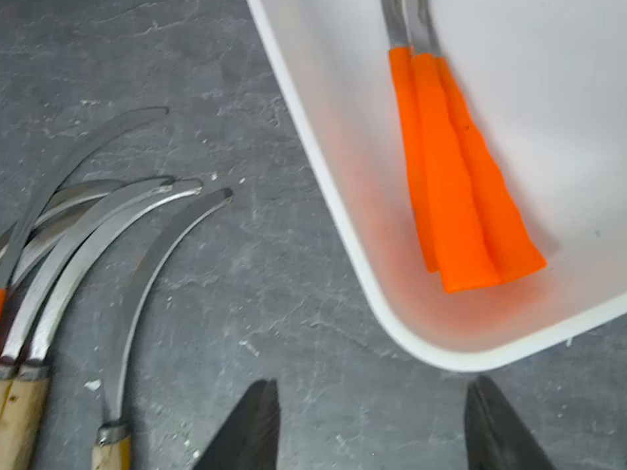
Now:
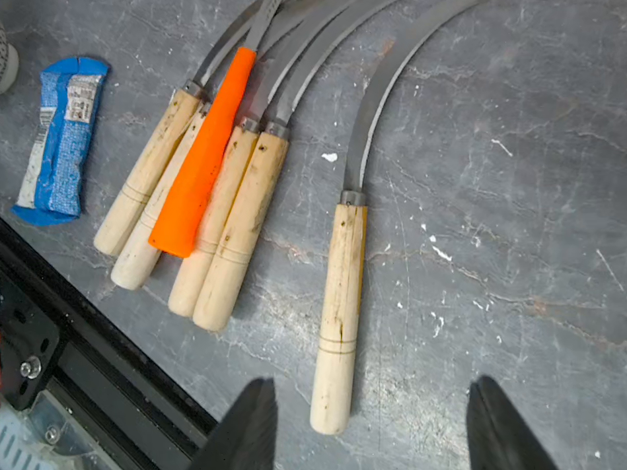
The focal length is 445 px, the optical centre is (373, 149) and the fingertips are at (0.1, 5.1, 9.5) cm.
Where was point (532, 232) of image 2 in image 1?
[282, 429]
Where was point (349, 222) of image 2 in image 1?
[104, 465]
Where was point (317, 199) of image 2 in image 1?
[83, 434]
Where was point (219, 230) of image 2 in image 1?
out of view
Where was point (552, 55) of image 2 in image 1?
[282, 252]
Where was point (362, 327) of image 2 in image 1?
out of view
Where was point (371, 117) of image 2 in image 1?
[125, 340]
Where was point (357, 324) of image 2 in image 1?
out of view
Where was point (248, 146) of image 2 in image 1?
out of view
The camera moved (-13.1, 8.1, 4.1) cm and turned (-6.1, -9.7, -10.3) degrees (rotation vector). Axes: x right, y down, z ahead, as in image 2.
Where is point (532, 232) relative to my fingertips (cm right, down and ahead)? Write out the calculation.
In image 1: (282, 429)
Lens distortion: small
Corrected for the turn = (282, 429) rotated by (6.1, 9.7, 10.3) degrees = (321, 348)
Parallax in x = 321 - 532 = -211 px
Pixels from centre = 321 - 373 = -52 px
Depth = (focal length * move right - pixels from centre * move ahead) / parallax = (445 * (-13.1) - (-52) * 4.1) / (-211) = (-5829.5 - (-213.2)) / (-211) = -5616.3 / (-211) = 26.6 cm
Right of the camera ~ 9.5 cm
Down from the camera ~ 4.6 cm
Offset = (right, down, depth) - fingertips = (9.5, 4.6, 26.6) - (0.1, 5.1, 9.5) = (9.4, -0.5, 17.1) cm
Between the fingers? no
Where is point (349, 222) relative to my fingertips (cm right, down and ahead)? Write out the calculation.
In image 1: (104, 465)
Lens distortion: small
Corrected for the turn = (104, 465) rotated by (6.1, 9.7, 10.3) degrees = (170, 338)
Parallax in x = 170 - 349 = -179 px
Pixels from centre = 170 - 373 = -203 px
Depth = (focal length * move right - pixels from centre * move ahead) / parallax = (445 * (-13.1) - (-203) * 4.1) / (-179) = (-5829.5 - (-832.3)) / (-179) = -4997.2 / (-179) = 27.9 cm
Right of the camera ~ -1.5 cm
Down from the camera ~ 4.3 cm
Offset = (right, down, depth) - fingertips = (-1.5, 4.3, 27.9) - (0.1, 5.1, 9.5) = (-1.6, -0.8, 18.4) cm
Between the fingers? no
